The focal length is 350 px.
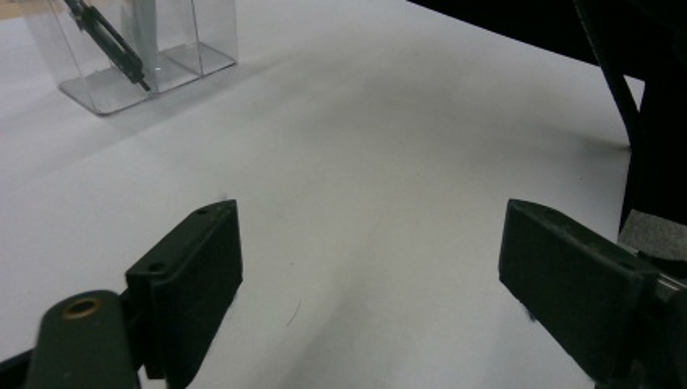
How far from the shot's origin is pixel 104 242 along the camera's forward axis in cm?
17.1

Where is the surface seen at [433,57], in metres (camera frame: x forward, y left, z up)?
(0.383, -0.101, 0.150)

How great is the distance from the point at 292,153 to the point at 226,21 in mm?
131

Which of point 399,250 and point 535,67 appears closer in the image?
point 399,250

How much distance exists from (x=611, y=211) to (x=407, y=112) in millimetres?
165

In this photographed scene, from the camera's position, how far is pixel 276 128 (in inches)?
10.05

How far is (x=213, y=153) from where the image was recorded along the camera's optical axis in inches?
8.95

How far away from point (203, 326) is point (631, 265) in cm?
8.5

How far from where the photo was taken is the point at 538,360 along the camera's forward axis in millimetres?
161

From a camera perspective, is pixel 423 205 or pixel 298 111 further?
pixel 298 111

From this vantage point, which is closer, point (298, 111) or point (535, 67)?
point (298, 111)

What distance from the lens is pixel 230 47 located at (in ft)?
0.979

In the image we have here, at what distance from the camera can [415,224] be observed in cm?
20.9

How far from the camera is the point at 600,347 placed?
6.9 cm

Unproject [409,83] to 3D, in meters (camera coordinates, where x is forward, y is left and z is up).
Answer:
(0.334, -0.064, 0.105)

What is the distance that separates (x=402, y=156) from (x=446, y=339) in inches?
5.20

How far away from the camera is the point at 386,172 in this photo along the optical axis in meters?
0.239
